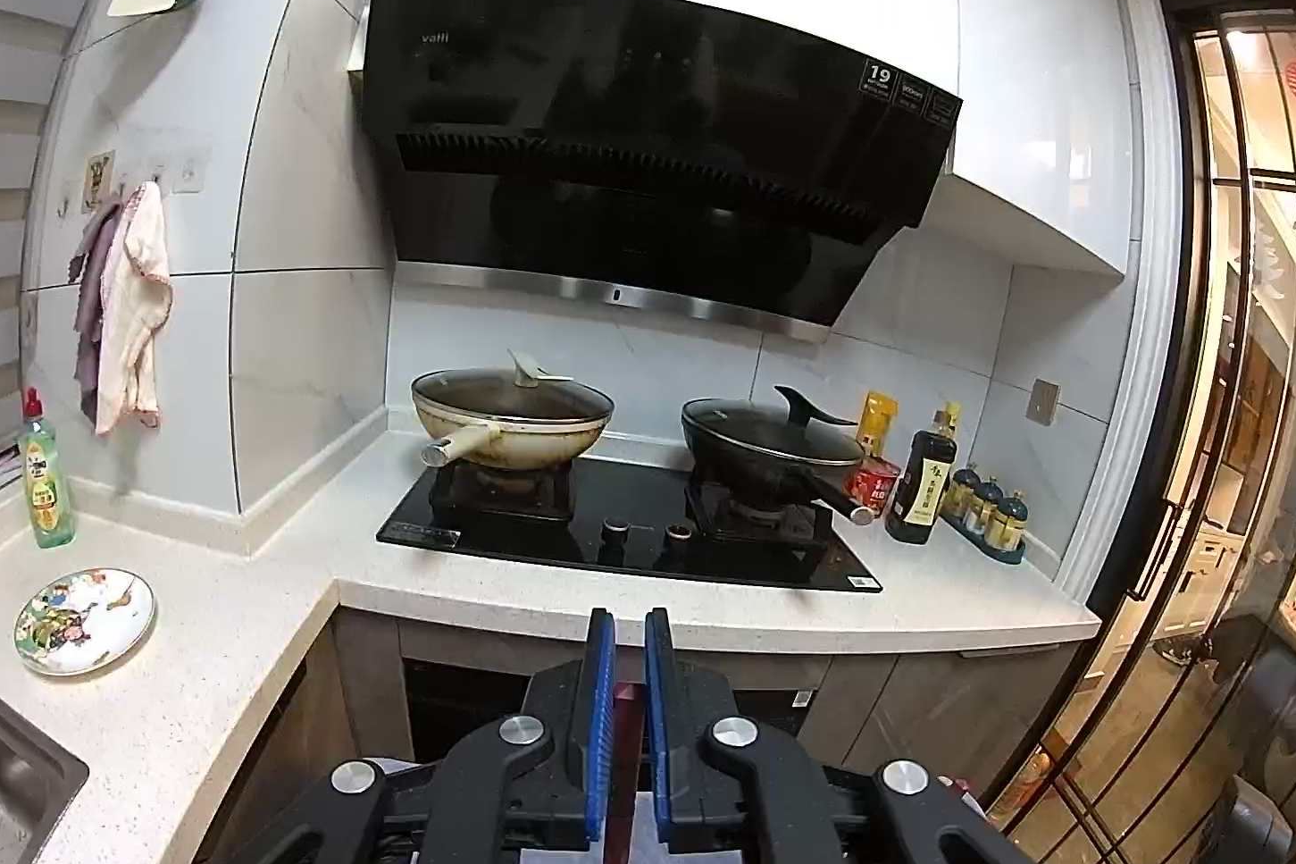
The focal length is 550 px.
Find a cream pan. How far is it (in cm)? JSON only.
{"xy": [512, 428], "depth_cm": 72.4}
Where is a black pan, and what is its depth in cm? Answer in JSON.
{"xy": [771, 437], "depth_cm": 82.2}
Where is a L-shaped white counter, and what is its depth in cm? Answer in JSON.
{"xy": [940, 607], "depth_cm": 77.1}
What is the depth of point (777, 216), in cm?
86.8
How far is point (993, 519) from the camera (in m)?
1.015
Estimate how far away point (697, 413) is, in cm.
90.0
